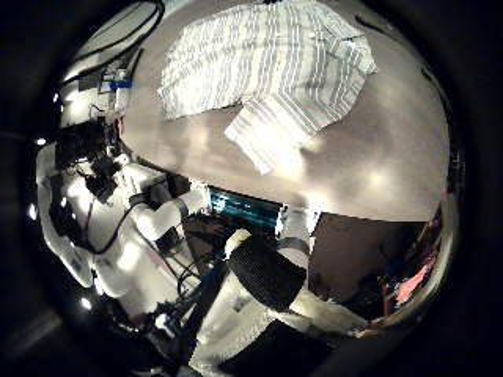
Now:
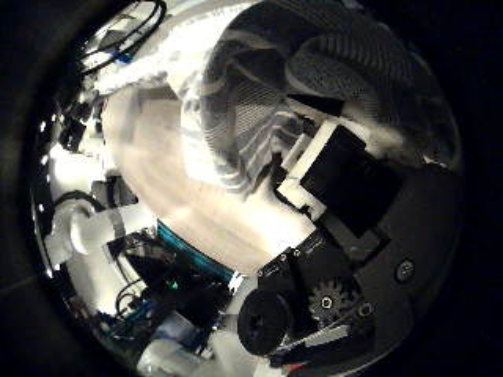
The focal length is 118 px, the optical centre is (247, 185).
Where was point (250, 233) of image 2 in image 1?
[285, 172]
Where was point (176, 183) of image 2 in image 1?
[233, 157]
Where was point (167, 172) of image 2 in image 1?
[224, 153]
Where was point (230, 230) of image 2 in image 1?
[273, 174]
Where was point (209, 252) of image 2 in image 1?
[262, 194]
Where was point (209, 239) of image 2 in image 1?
[261, 185]
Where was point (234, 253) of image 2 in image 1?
[278, 189]
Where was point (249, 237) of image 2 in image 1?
[285, 175]
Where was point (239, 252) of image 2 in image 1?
[281, 187]
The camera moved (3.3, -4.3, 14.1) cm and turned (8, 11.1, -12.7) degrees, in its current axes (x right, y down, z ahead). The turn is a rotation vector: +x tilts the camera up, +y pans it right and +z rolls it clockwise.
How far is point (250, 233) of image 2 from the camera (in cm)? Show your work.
Match in image 1: (285, 172)
Lens distortion: small
Without the rotation = (285, 172) rotated by (-8, -11.1, 12.7) degrees = (261, 194)
Shift in y = 194 - 233 = -39 px
Pixels from centre = 194 - 185 = 9 px
Depth = (focal length * move down - pixels from centre * move ahead) / shift = (118 * (-4.3) - 9 * 14.1) / (-39) = (-507.4 - 126.9) / (-39) = -634.3 / (-39) = 16.3 cm
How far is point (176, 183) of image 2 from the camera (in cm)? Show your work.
Match in image 1: (233, 157)
Lens distortion: too large to triangulate
Depth ~ 18.8 cm
